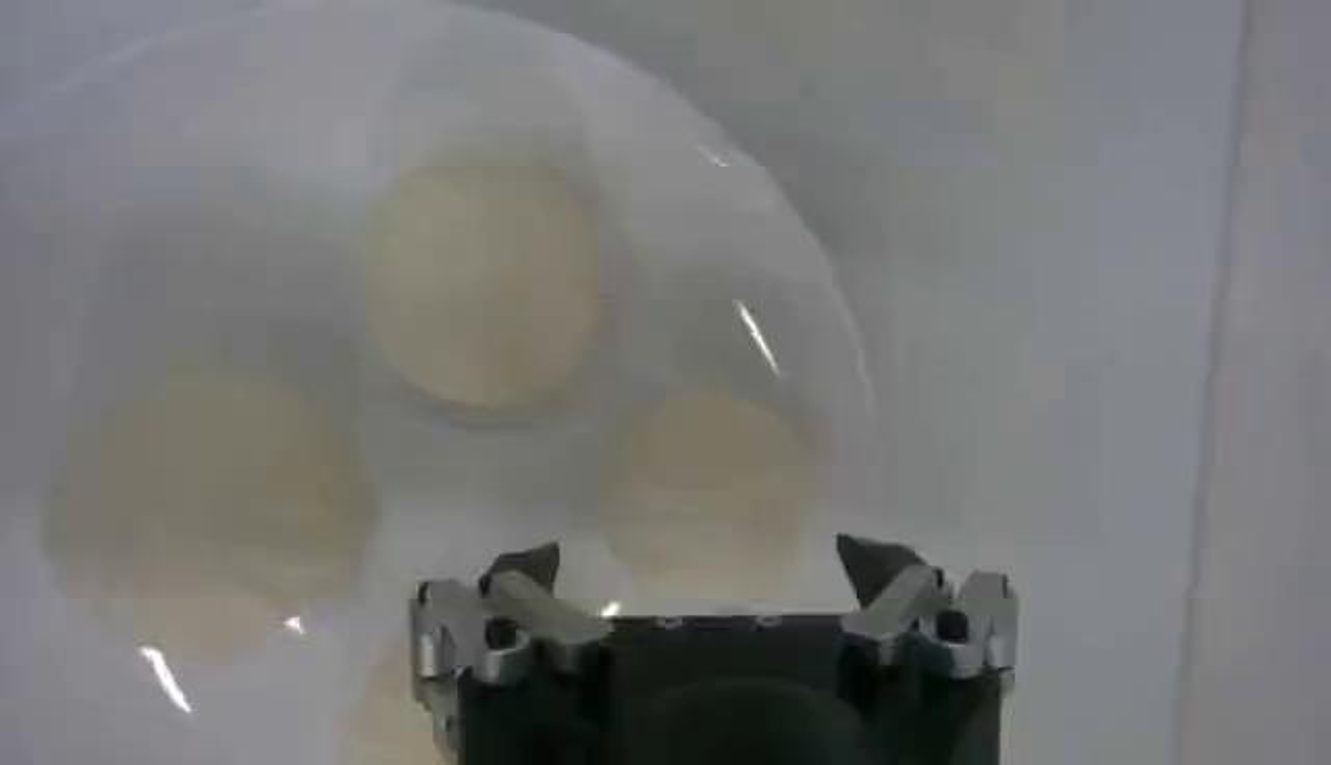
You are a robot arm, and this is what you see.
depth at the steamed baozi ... 22.9 cm
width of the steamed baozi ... 7.5 cm
